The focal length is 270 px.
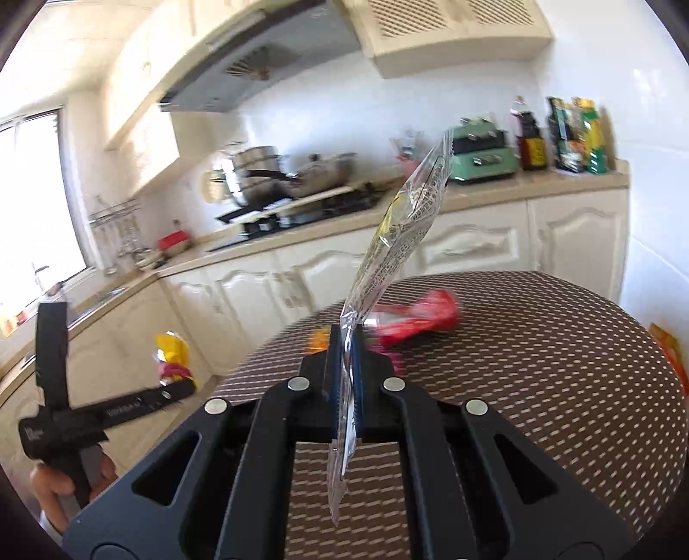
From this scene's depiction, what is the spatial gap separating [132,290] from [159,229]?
87.6 cm

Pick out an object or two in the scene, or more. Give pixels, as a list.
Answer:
- clear printed bag (388, 254)

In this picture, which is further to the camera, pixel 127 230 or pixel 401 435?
pixel 127 230

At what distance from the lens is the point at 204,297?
1.104 m

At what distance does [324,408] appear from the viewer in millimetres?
72

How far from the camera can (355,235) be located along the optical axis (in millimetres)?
771

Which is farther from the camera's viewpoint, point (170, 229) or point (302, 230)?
point (170, 229)

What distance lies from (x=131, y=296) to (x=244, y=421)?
1.379 m

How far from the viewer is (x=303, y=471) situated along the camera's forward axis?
178 millimetres

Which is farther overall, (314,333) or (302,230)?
(302,230)

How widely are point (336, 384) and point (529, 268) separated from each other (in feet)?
2.581

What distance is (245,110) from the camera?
1.257 metres

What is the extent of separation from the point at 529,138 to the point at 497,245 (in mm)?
466

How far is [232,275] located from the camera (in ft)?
3.228

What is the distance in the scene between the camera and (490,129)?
646 mm

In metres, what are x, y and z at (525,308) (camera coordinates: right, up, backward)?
(0.234, -0.057, -0.286)

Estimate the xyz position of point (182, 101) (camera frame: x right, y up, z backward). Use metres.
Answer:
(-0.760, 0.761, -0.883)

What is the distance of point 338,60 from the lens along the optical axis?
1.028 meters
